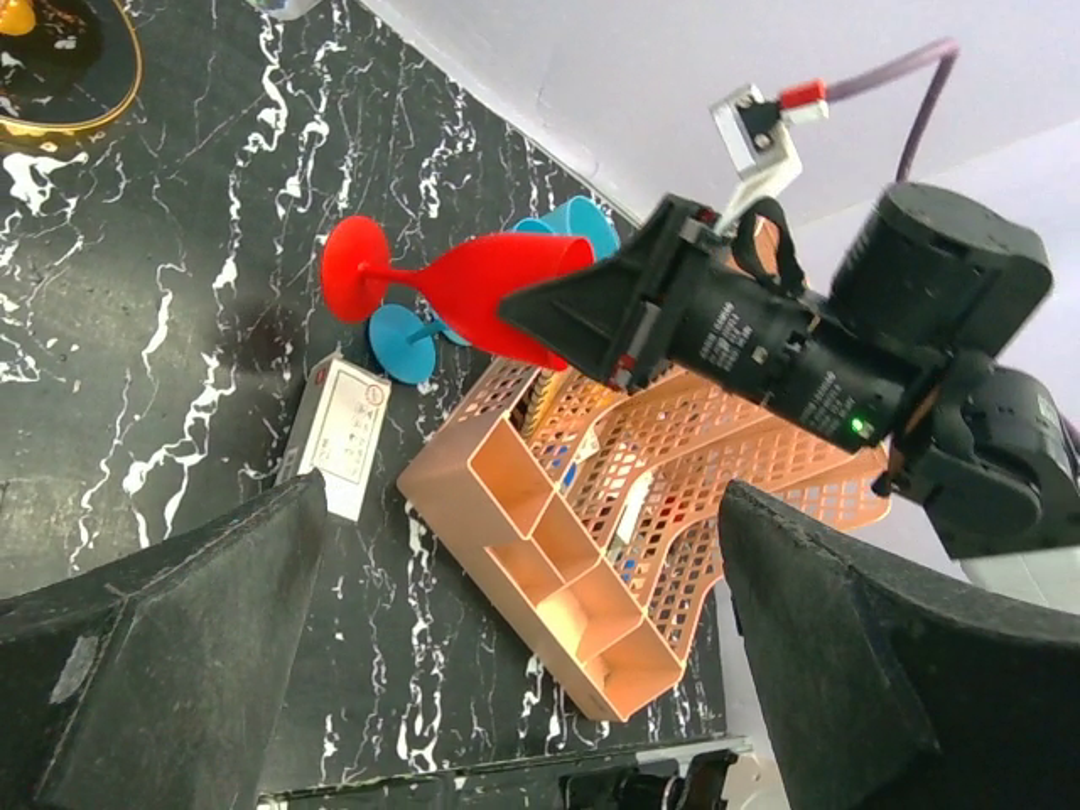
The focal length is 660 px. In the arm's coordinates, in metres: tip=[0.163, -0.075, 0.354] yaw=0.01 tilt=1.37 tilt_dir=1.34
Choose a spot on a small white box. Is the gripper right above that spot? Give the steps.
Small white box: pixel (343, 404)
Spot straight below the gripper: (54, 596)
Offset right in the image ~ 0.140 m
Offset up in the image ~ 0.149 m
Image right, in the arm's axes = (cos(yaw), sin(yaw)) = (cos(0.01), sin(0.01)) = (1.000, 0.010)
Image up, in the arm's axes = (-sin(yaw), cos(yaw)) = (-0.010, 1.000)
Move = offset right * image right + offset up * image up = 0.140 * (1.000, 0.010) + 0.149 * (-0.010, 1.000) = (0.139, 0.150) m
New position = tip + move = (0.163, -0.075) + (0.139, 0.150) = (0.302, 0.075) m
Distance to move = sqrt(0.139**2 + 0.150**2) = 0.205 m
Lined up (within 0.02 m)? 0.205 >= 0.02, so no
